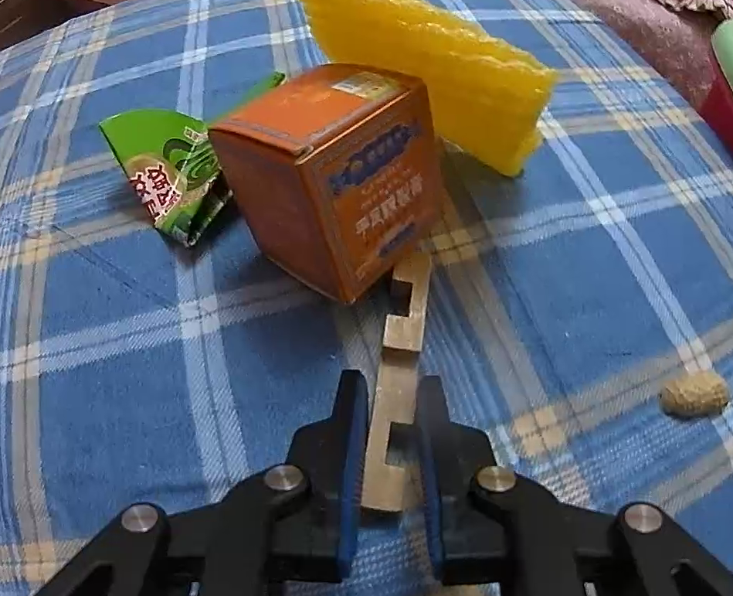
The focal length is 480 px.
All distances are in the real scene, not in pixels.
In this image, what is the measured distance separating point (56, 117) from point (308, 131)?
0.179 meters

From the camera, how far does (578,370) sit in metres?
0.134

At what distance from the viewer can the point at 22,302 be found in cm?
14.2

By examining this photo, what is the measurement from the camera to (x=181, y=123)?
17.2 centimetres

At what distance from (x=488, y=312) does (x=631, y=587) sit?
99mm

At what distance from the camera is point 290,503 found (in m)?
0.076

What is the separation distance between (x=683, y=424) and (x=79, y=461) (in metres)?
0.187

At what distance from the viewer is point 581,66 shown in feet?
0.706

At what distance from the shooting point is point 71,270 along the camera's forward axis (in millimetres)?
149

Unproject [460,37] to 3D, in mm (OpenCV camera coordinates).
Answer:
(22, -62, 99)

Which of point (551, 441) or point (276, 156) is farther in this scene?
point (551, 441)

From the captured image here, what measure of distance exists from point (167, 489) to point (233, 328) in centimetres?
5.3

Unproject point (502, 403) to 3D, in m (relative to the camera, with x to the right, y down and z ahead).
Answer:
(0.038, 0.031, 0.130)

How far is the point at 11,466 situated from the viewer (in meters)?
0.114

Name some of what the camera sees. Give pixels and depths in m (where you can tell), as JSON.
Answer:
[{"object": "yellow foam net", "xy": [426, 65]}, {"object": "table", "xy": [17, 374], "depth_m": 0.129}, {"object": "orange box", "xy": [337, 177], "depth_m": 0.104}, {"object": "notched wooden strip", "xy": [401, 366], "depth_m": 0.132}]

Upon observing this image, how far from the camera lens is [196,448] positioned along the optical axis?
0.122m

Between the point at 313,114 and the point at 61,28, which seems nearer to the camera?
the point at 313,114

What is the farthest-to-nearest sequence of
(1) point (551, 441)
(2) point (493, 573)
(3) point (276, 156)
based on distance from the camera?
(1) point (551, 441)
(3) point (276, 156)
(2) point (493, 573)
